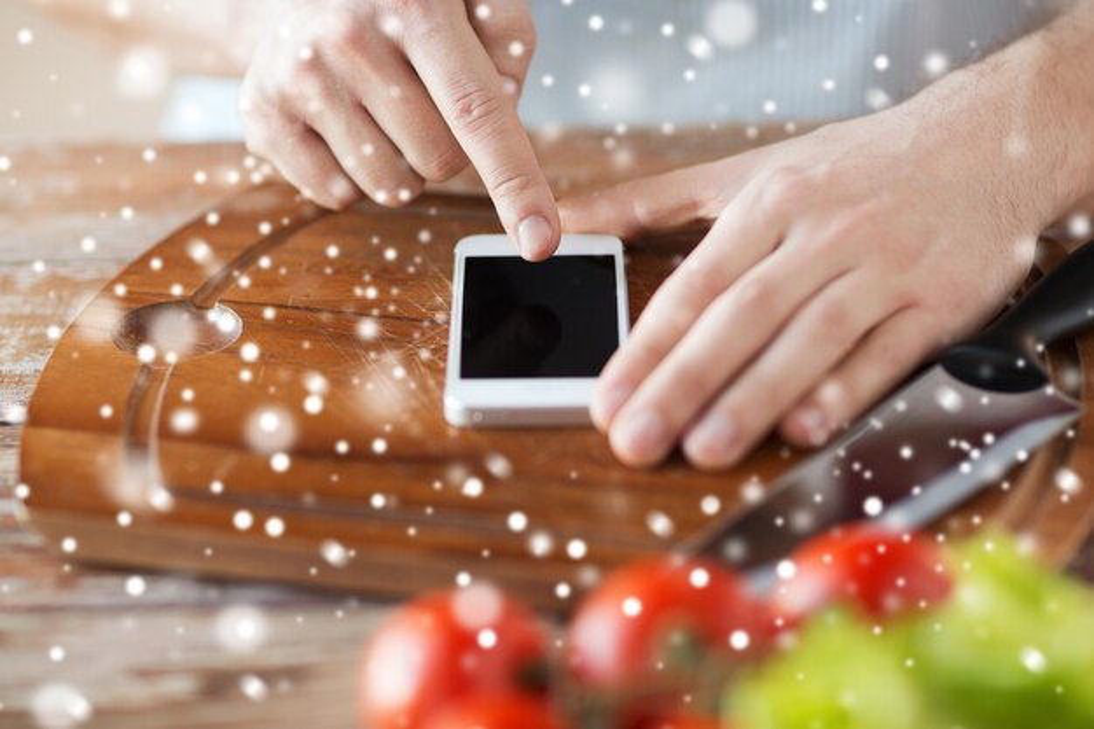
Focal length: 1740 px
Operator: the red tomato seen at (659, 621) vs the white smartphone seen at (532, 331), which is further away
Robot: The white smartphone.
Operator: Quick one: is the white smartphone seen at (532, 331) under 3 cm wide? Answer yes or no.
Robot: No
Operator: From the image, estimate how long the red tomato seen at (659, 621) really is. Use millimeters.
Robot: around 52 mm
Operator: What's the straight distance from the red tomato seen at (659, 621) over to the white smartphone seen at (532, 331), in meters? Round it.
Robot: Just about 0.15 m.
